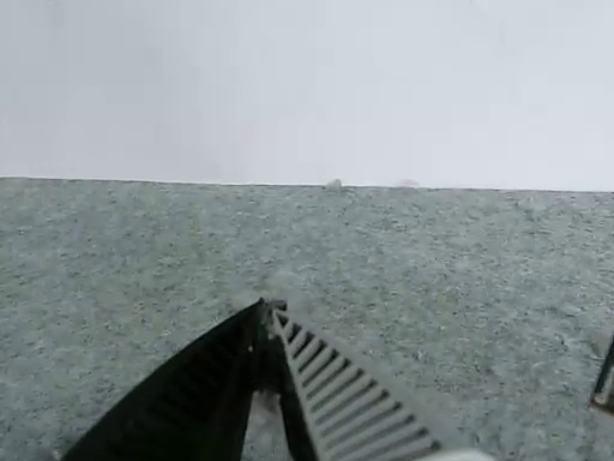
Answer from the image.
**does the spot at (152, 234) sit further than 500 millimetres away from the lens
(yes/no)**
no

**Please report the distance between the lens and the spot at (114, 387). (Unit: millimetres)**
279 millimetres

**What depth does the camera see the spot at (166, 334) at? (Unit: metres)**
0.313 metres

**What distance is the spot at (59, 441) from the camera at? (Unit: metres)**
0.251 metres

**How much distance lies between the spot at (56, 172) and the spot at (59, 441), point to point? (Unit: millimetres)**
305 millimetres

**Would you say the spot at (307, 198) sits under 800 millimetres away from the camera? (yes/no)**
yes

